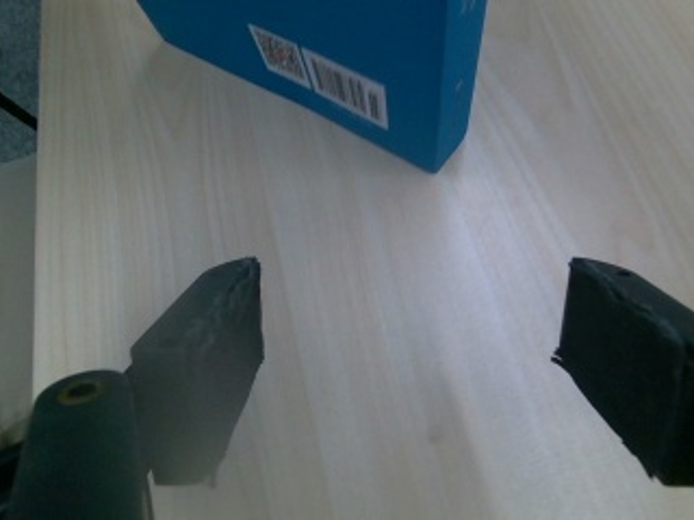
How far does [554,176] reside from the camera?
205 millimetres

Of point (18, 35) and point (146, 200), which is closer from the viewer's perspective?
point (146, 200)

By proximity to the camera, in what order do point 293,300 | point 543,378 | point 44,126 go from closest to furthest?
point 543,378 → point 293,300 → point 44,126

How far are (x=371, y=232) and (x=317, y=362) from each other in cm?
6.0

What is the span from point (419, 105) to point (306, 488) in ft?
0.484

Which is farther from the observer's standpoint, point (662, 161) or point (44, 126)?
point (44, 126)

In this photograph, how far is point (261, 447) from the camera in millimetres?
178

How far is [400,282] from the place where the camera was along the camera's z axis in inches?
7.67

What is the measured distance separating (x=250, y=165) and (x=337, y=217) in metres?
0.051

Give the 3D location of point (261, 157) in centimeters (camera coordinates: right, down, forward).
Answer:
(-4.1, -4.9, 22.8)

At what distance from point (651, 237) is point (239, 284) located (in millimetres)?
180

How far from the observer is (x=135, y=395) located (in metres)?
0.067

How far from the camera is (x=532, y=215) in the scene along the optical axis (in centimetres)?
19.9

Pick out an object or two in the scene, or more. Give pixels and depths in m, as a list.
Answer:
- barcoded blue cover (348, 55): 0.177 m

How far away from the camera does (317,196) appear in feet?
0.709

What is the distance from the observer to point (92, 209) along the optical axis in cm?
22.6

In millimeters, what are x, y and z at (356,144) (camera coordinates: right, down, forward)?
(5, -55, 224)

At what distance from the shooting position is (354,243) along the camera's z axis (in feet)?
0.671
